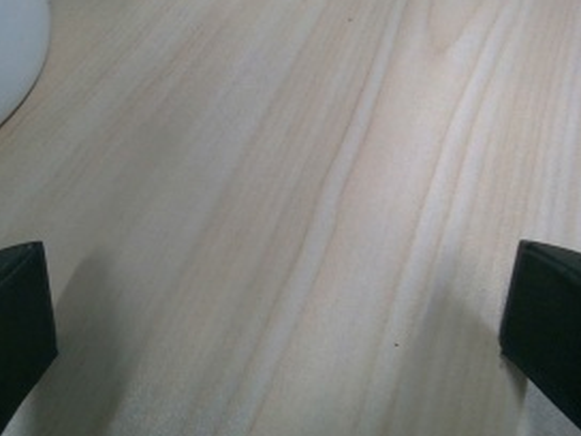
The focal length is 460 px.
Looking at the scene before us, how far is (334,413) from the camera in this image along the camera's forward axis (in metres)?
0.092

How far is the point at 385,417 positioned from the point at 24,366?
2.65 inches

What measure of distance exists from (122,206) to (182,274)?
2.3 cm

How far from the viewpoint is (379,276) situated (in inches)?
4.23

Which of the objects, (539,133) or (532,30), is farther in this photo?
(532,30)

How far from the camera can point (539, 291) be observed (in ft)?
0.263

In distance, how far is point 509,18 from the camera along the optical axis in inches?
6.16

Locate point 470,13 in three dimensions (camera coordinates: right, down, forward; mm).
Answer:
(56, -65, 156)

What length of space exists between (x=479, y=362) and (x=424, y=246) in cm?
2.7

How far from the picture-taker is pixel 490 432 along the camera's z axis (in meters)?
0.094

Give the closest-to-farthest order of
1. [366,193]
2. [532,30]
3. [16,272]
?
[16,272]
[366,193]
[532,30]

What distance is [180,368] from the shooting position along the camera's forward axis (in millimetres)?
92

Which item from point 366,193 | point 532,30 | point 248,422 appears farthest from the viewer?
point 532,30

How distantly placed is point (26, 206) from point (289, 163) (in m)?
0.066

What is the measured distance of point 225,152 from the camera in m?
0.119

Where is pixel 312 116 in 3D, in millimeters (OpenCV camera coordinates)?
(6, -27, 128)

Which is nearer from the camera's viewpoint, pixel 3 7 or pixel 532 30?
pixel 3 7

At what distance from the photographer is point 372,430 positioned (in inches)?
3.60

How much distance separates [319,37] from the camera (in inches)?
5.64

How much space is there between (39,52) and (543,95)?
14.1cm

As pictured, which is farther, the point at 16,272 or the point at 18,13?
the point at 18,13

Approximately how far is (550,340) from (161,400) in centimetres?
6.9

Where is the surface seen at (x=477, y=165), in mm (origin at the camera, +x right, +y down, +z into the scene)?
(47, -13, 126)
